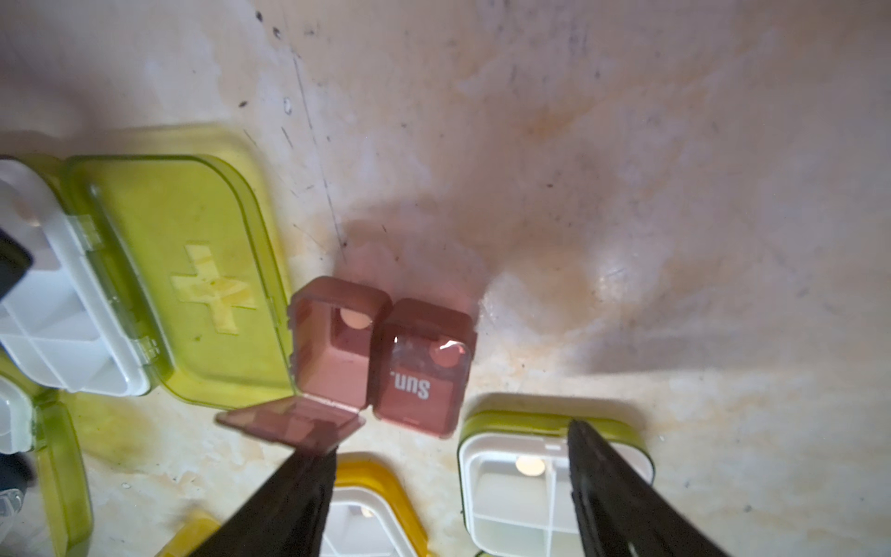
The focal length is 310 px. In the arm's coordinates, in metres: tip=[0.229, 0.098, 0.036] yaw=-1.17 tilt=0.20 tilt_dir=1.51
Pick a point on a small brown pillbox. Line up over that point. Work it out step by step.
Small brown pillbox: pixel (424, 380)
Where the gripper would land: (453, 429)
Offset right in the image ≈ -0.010 m
Offset up in the image ≈ 0.018 m
Image right, in the arm's axes = (cos(yaw), sin(yaw)) = (cos(-1.17), sin(-1.17)) = (0.390, -0.921)
Image up, in the arm's axes = (-sin(yaw), cos(yaw)) = (0.921, 0.390)
Move = offset right * image right + offset up * image up = -0.010 * (0.390, -0.921) + 0.018 * (0.921, 0.390) = (0.013, 0.016) m
New position = tip + move = (0.229, 0.098) + (0.013, 0.016) = (0.242, 0.114) m
Distance to move = sqrt(0.013^2 + 0.016^2) = 0.021 m
Lined up before the move (within 0.02 m)? 0.021 >= 0.02, so no
